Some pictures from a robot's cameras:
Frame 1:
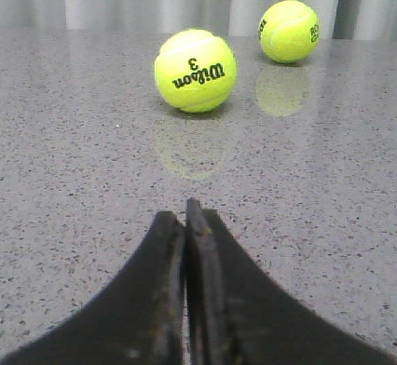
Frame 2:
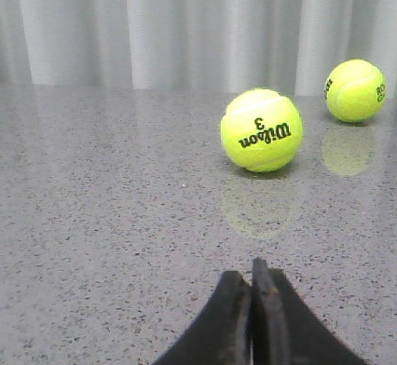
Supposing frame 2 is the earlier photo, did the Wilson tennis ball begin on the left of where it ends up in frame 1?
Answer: No.
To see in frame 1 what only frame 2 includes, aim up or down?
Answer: Up.
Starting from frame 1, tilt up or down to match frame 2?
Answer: Up.
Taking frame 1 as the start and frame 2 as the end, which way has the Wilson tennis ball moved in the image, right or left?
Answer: Right.
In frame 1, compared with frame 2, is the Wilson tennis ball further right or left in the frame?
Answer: Left.
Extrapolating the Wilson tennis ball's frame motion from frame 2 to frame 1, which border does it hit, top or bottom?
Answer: Top.
